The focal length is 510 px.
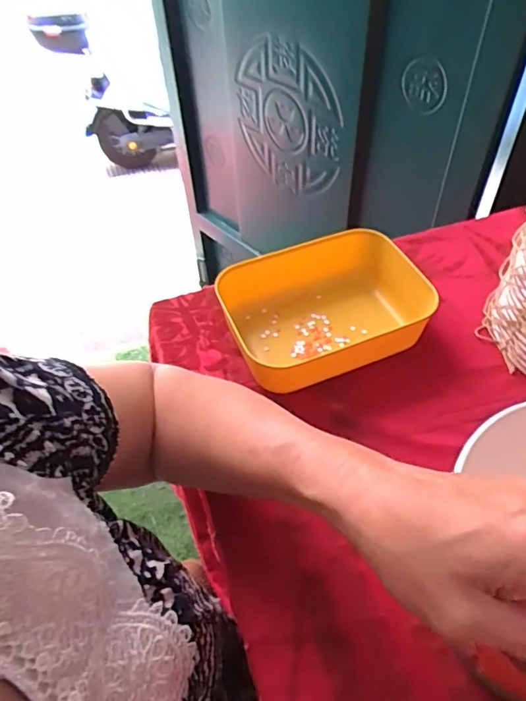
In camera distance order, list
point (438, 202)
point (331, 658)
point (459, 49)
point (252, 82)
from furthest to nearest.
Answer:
1. point (252, 82)
2. point (438, 202)
3. point (459, 49)
4. point (331, 658)

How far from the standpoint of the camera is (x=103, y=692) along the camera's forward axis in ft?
0.739

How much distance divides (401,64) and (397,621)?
0.661m

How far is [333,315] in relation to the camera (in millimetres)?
549

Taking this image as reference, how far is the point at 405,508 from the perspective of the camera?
0.219 m

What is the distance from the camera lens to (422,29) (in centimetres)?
62.7

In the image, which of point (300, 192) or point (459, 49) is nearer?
point (459, 49)

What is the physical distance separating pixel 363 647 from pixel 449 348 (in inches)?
11.33

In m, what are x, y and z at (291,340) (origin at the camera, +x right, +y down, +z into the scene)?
(0.030, -0.010, 0.525)

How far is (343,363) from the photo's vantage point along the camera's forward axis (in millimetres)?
455

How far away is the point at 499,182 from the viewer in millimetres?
686

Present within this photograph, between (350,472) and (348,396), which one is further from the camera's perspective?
(348,396)

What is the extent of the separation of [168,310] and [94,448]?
285 millimetres

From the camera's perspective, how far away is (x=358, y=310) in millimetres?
541

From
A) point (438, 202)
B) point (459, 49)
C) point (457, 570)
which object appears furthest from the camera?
point (438, 202)

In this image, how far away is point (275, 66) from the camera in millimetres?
855

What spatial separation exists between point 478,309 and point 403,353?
104mm

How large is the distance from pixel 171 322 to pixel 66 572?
0.343 meters

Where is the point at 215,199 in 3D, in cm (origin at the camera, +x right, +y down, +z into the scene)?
(-12.0, -37.8, 127.5)

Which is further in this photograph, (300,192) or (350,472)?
(300,192)

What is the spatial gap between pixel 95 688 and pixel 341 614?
7.62 inches

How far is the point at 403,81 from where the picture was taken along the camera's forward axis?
2.265ft

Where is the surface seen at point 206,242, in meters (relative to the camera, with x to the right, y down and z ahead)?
(-0.151, -0.288, 1.360)
